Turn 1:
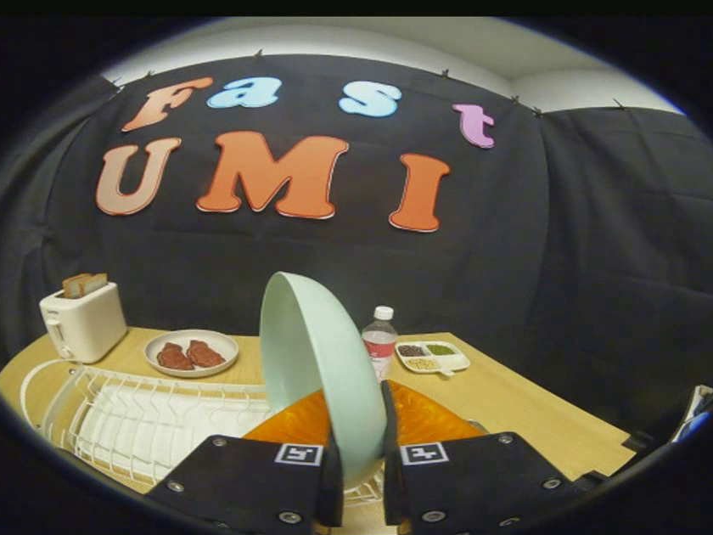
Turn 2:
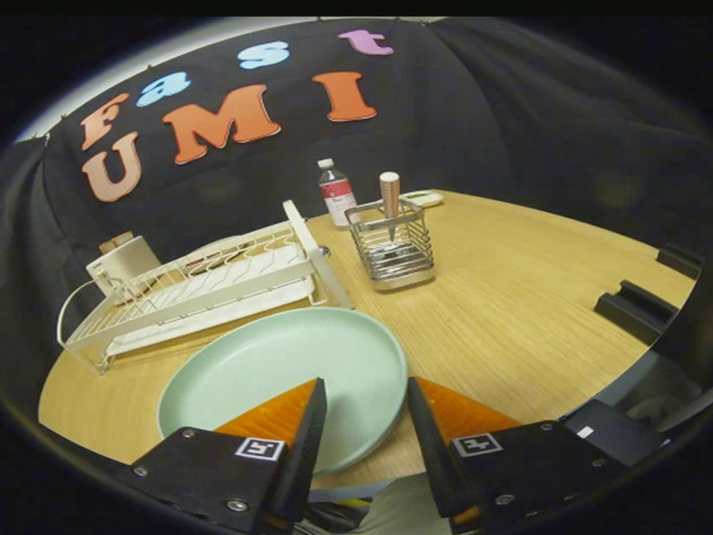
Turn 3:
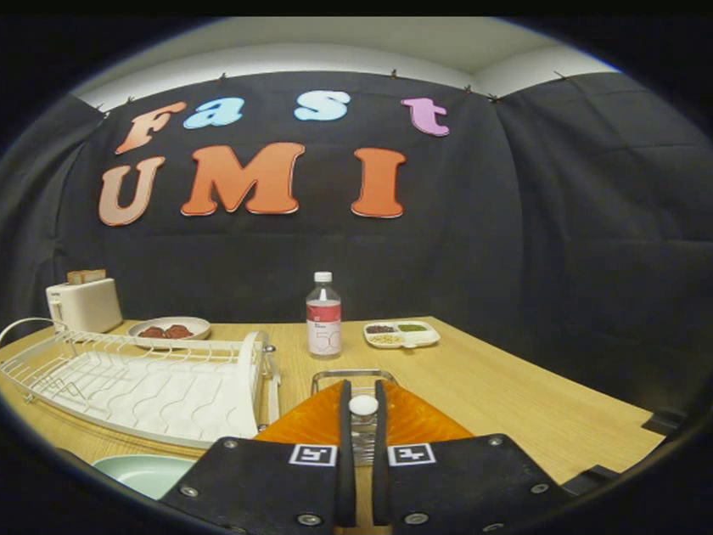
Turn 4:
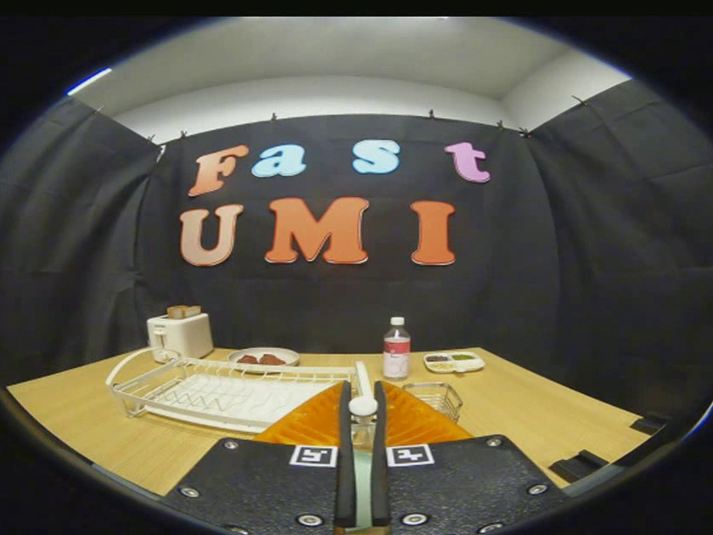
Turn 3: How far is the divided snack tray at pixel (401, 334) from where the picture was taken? I'd say 58.9cm.
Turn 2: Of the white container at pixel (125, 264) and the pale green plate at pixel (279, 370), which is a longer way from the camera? That's the white container.
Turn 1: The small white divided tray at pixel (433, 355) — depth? Depth: 61.0cm.
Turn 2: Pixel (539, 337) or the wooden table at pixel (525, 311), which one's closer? Pixel (539, 337), by the look of it.
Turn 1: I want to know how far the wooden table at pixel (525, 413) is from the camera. The wooden table at pixel (525, 413) sits about 37.1cm away.
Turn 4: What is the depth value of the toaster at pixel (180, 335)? About 59.9cm.
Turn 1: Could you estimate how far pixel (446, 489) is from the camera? It's roughly 4.4cm from the lens.
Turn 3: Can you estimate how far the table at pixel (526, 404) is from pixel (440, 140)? It comes to 88.1cm.
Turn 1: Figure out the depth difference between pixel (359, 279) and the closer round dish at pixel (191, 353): About 27.2cm further away.
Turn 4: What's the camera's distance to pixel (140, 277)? The camera is 90.2cm from pixel (140, 277).
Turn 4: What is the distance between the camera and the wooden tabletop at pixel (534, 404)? It's 38.0cm away.
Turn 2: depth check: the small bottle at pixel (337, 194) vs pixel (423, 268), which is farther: The small bottle at pixel (337, 194) lies farther out.
